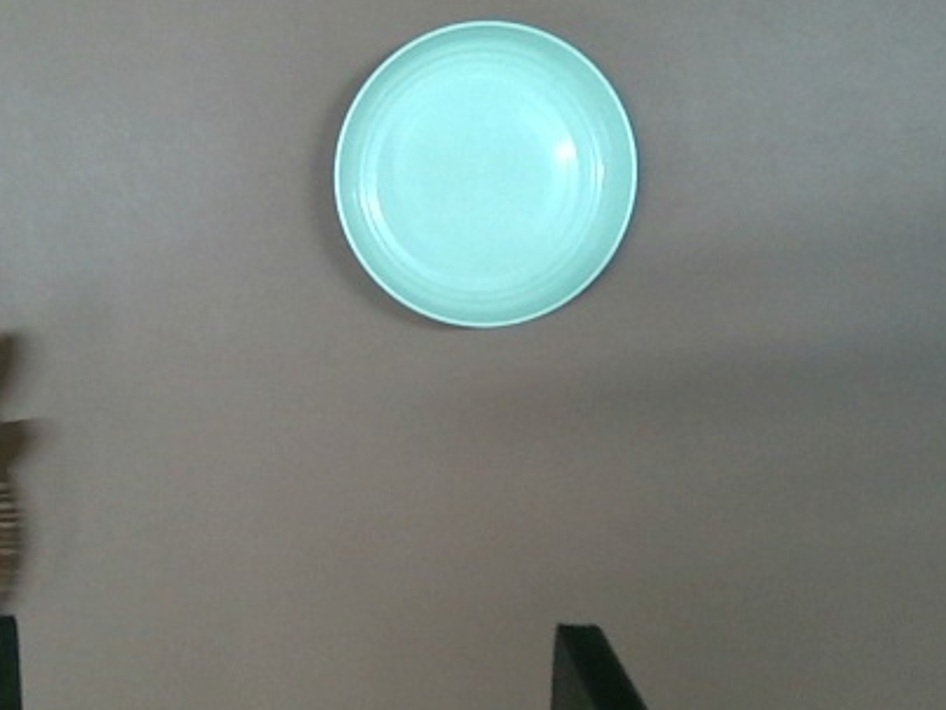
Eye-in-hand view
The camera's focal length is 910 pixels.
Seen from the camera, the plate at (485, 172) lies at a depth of 24.2 inches.
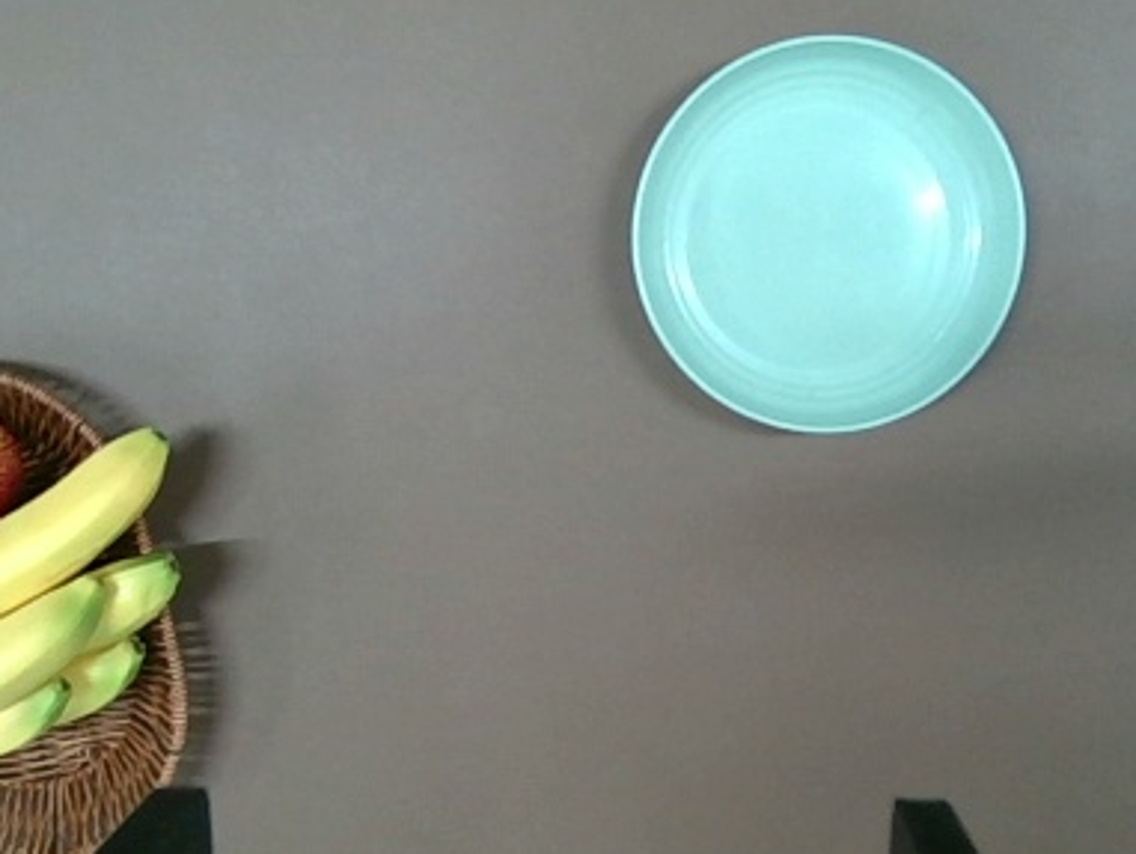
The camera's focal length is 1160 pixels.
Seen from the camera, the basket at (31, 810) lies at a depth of 25.0 inches.
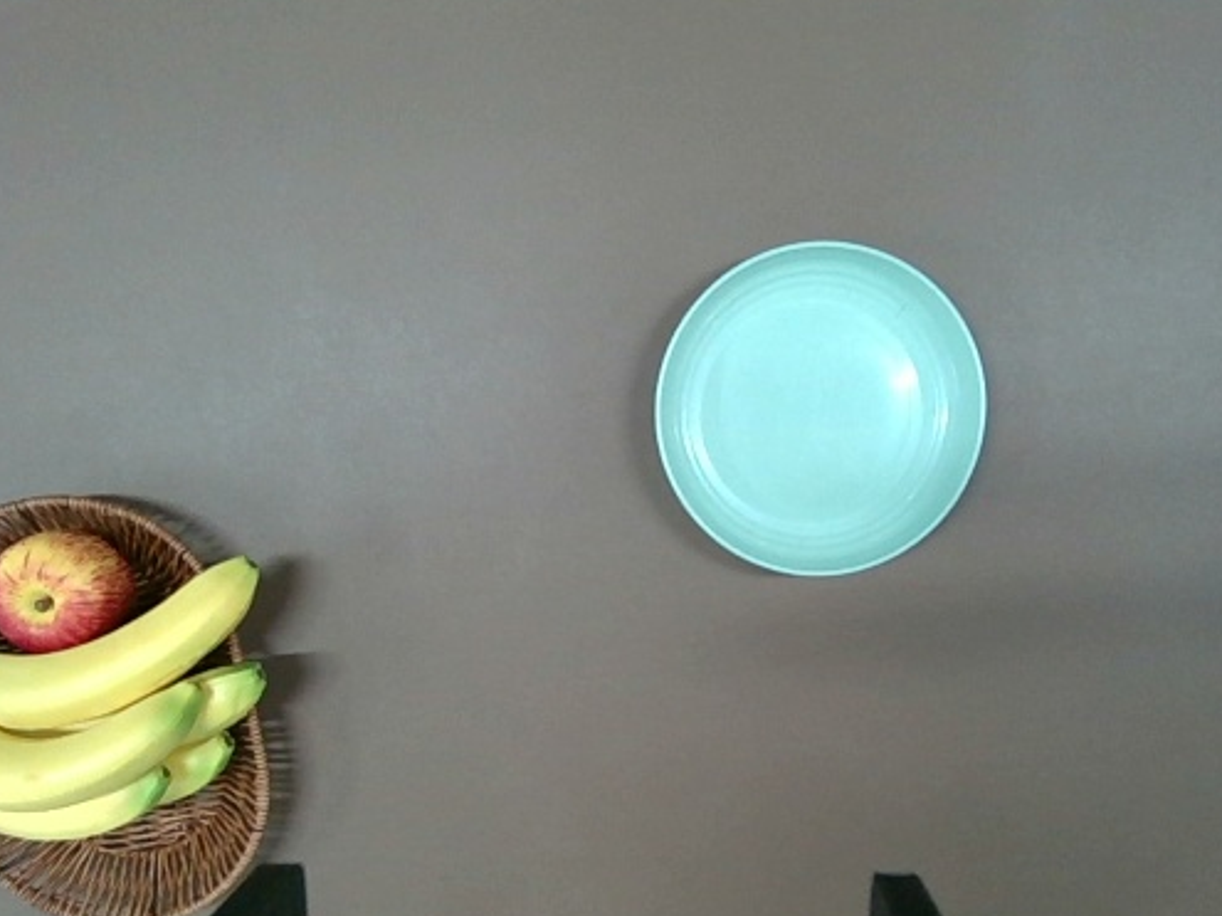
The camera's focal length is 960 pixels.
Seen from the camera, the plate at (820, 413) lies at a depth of 23.3 inches.
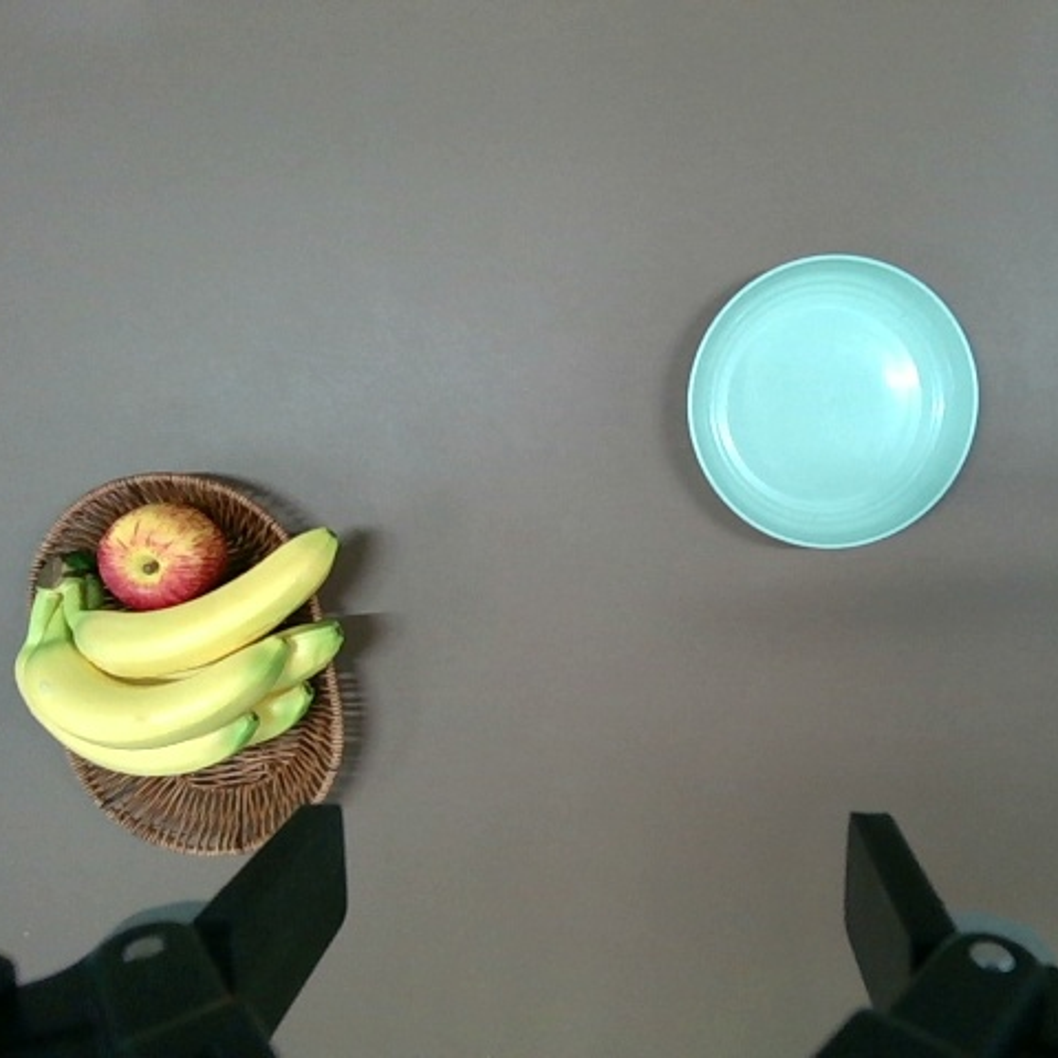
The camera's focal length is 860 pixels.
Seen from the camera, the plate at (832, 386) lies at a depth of 23.6 inches.
